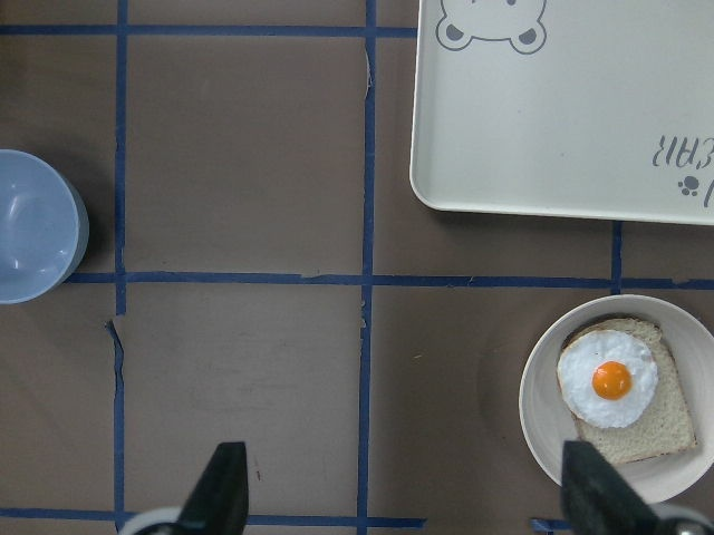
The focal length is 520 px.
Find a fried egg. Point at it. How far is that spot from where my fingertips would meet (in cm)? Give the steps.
Where the fingertips would meet: pixel (400, 454), depth ≈ 16.0 cm
Fried egg: pixel (608, 367), depth ≈ 47.3 cm
Ahead = object depth - fingertip depth = 47.3 - 16.0 = 31.3 cm
Right of the fingertips ≈ 21.5 cm
Down from the fingertips ≈ 3.2 cm
Total distance = √(ahead² + right² + down²) = √(31.3² + 21.5² + 3.2²) = 38.1 cm
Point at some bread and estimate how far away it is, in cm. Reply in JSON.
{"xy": [663, 431], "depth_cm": 48.3}
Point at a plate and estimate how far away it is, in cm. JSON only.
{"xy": [658, 478], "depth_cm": 48.7}
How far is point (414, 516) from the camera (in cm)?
50.9
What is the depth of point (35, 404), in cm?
50.9
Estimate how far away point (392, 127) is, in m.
0.499
